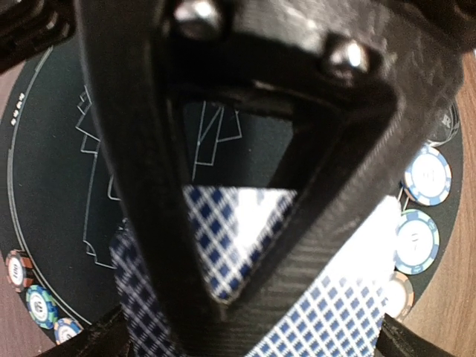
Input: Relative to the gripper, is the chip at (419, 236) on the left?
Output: No.
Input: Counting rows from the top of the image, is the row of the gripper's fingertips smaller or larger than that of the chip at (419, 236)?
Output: The row number is larger for the gripper's fingertips.
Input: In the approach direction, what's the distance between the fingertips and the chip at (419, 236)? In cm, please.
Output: 4.3cm from the fingertips.
